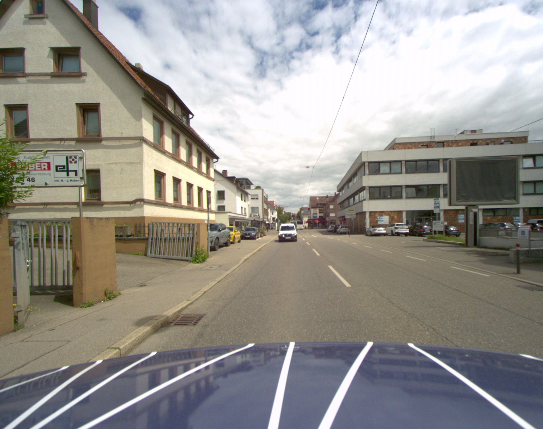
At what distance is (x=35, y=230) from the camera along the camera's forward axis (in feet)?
17.4

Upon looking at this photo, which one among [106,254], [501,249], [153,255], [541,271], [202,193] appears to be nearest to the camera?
[106,254]

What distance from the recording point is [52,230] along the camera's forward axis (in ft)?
17.6

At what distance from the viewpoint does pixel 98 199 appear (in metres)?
12.1

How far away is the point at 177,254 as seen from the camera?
408 inches

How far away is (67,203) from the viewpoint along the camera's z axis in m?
11.6

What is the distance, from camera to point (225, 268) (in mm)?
9256

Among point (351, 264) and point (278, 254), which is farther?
point (278, 254)

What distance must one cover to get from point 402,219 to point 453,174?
68.5 ft

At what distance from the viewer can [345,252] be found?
1317 centimetres

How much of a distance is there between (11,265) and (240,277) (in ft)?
16.6

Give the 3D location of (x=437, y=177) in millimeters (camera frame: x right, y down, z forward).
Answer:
(23407, -5246, 30664)

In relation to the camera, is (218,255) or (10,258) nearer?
(10,258)

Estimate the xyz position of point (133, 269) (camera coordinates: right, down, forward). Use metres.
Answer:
(-4.94, 2.01, 8.82)

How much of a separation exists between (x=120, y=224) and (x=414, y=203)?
111 ft

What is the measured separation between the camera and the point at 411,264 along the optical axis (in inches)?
351

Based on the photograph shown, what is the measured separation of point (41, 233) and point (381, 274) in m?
8.84

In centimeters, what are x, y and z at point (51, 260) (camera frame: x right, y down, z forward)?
(-462, 100, 531)

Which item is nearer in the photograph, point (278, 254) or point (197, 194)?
point (278, 254)

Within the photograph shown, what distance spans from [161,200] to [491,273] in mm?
15036

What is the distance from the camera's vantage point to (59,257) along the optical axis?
5.34 m

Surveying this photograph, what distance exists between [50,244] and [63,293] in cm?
108

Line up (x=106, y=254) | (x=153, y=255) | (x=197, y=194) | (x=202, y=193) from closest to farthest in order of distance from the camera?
1. (x=106, y=254)
2. (x=153, y=255)
3. (x=197, y=194)
4. (x=202, y=193)
